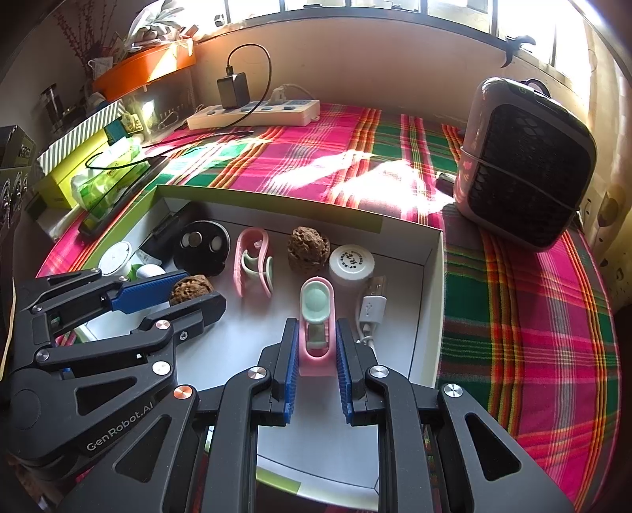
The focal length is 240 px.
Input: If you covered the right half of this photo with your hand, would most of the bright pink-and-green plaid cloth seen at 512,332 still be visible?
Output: no
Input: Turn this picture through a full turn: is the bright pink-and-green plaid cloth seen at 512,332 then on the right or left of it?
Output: right
